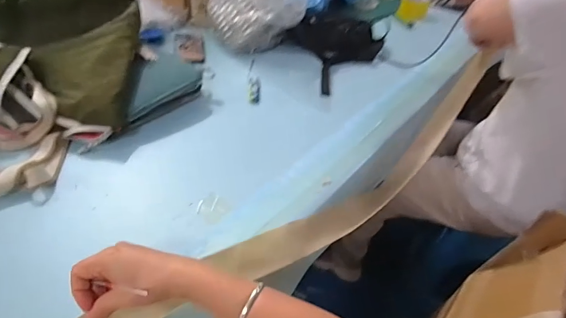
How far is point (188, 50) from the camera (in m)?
0.967
